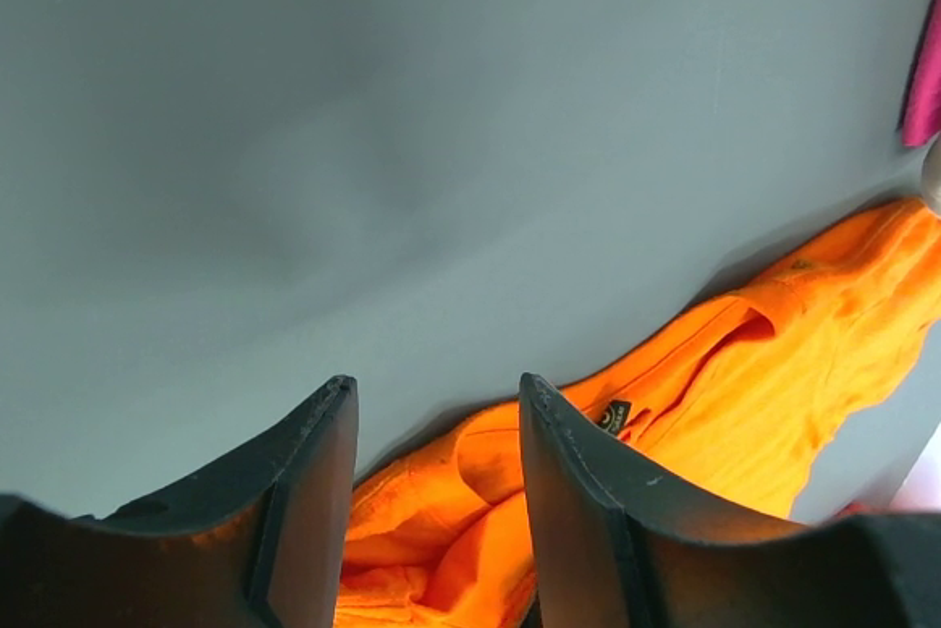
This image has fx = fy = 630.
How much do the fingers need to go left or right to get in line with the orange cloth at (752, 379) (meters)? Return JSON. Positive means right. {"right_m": 0.165}
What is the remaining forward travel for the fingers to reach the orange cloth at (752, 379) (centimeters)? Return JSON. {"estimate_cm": 10.2}
